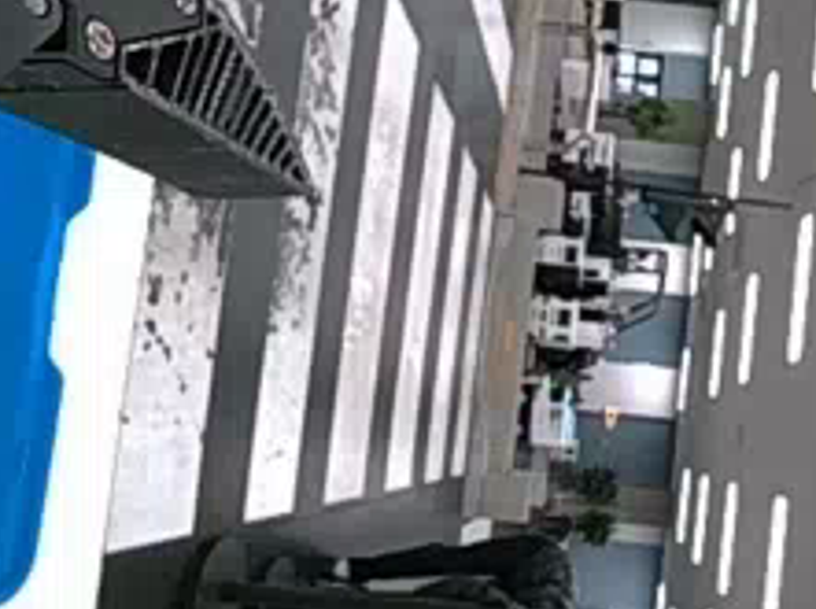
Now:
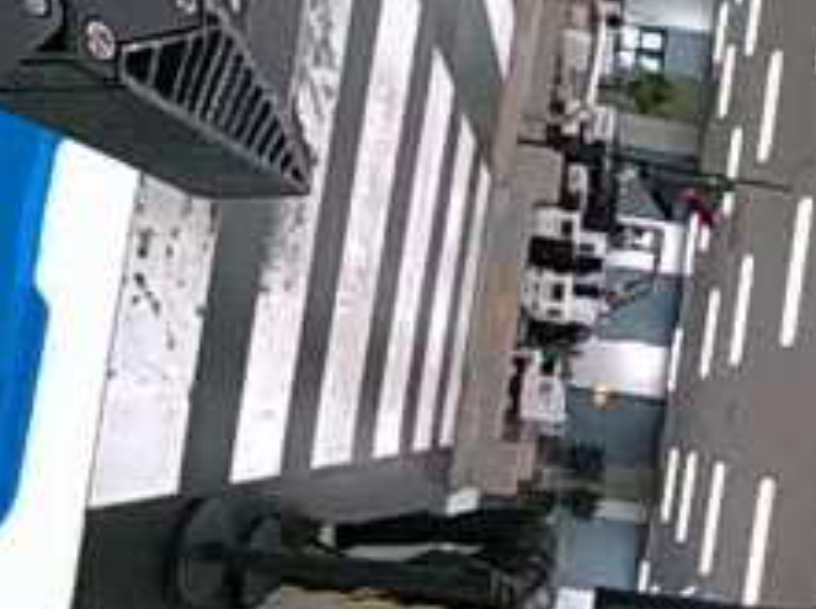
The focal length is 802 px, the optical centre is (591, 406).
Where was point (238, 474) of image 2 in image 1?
[251, 513]
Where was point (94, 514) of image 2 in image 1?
[111, 559]
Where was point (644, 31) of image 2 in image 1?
[640, 57]
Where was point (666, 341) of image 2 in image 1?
[674, 362]
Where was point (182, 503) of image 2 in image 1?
[197, 545]
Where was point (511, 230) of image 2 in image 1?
[515, 260]
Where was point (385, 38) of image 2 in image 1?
[386, 78]
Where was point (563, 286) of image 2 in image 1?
[569, 311]
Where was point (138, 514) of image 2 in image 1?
[154, 557]
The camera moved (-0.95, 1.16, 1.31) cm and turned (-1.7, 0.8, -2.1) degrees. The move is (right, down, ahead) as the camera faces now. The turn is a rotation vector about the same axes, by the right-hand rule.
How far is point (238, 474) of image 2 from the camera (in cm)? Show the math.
Match in image 1: (251, 513)
Lens distortion: small
Corrected for the turn = (251, 513) rotated by (1.7, -0.8, 2.1) degrees = (236, 477)
Parallax in y = 477 - 474 = 3 px, too small to triangulate
Depth ≈ 257.9 cm
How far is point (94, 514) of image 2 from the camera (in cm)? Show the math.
Match in image 1: (111, 559)
Lens distortion: small
Corrected for the turn = (111, 559) rotated by (1.7, -0.8, 2.1) degrees = (93, 518)
Parallax in y = 518 - 514 = 4 px, too small to triangulate
Depth ≈ 182.1 cm
